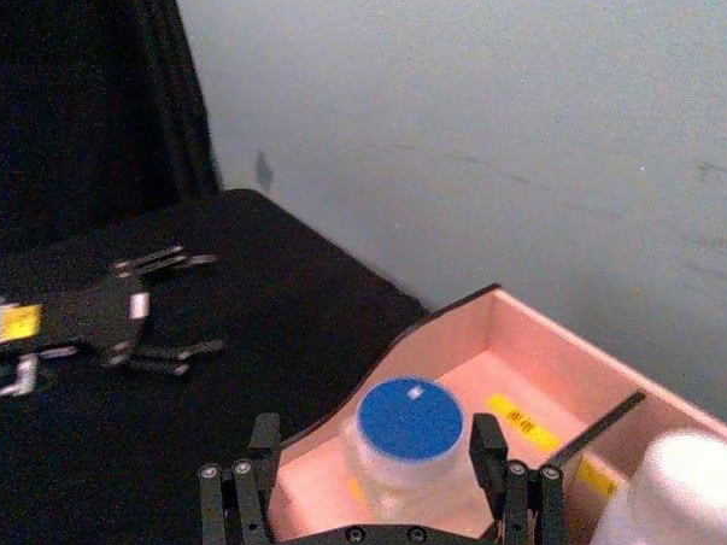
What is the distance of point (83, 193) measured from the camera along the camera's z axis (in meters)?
0.815

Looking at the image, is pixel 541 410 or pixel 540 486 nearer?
pixel 540 486

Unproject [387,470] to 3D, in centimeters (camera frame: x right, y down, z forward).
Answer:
(1.1, 9.4, 22.3)

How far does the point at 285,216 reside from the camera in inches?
28.97

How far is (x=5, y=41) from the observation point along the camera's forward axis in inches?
26.68

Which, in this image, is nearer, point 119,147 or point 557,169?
point 557,169

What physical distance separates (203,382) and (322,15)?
392 millimetres

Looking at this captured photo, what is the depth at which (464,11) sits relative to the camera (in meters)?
0.352

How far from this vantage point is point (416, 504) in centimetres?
23.7

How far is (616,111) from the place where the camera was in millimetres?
292

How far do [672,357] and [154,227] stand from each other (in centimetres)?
68.6

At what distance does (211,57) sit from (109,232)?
32.6 cm

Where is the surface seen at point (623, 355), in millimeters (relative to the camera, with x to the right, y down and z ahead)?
(193, 62, 354)

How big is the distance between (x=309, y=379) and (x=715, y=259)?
0.326 m

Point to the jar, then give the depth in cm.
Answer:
[412,451], 21.6 cm

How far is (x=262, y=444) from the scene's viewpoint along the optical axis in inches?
5.67

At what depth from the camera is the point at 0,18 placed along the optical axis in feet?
2.184

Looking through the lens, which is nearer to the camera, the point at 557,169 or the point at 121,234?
the point at 557,169
